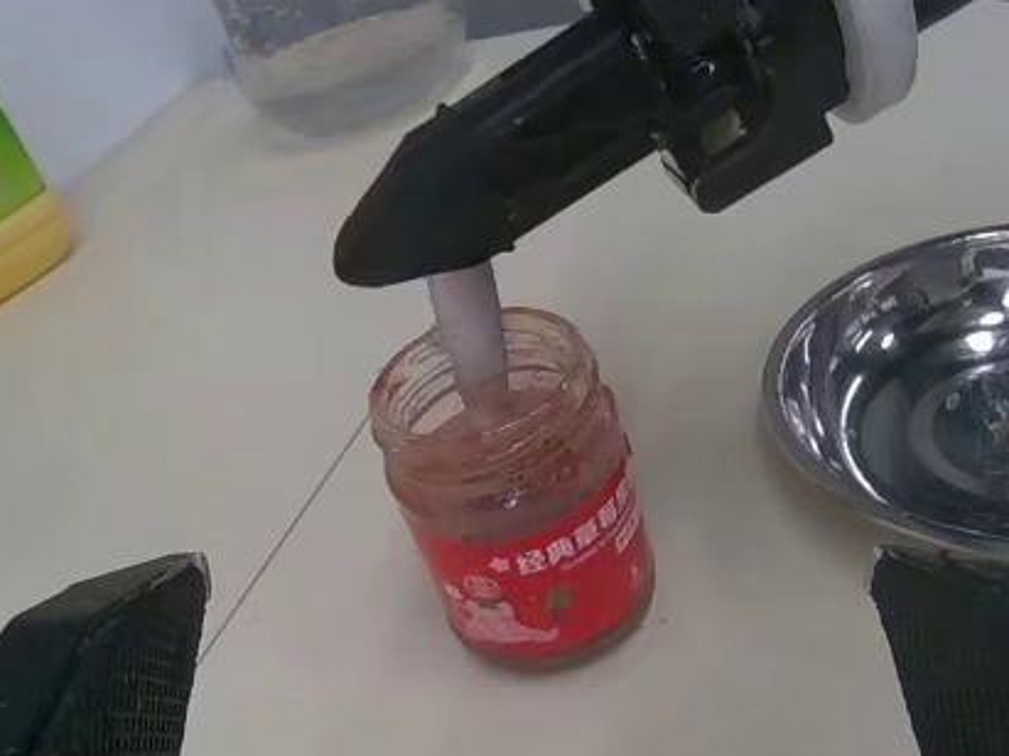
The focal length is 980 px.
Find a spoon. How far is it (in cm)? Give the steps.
Pixel: (475, 342)
Edge pixels: (459, 270), (493, 423)
Apparent size = sqrt((493 - 459)^2 + (423 - 270)^2) = 157 px
Real size ≈ 3.5 cm
Depth = focal length * real size / apparent size = 980 * 3.5 / 157 = 21.8 cm
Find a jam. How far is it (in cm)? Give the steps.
Pixel: (514, 499)
Edge pixels: (410, 527), (629, 455)
Apparent size = sqrt((629 - 410)^2 + (527 - 455)^2) = 231 px
Real size ≈ 5.5 cm
Depth = focal length * real size / apparent size = 980 * 5.5 / 231 = 23.3 cm
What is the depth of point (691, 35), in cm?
16.6
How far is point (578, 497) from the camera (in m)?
0.220
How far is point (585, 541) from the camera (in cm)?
22.7
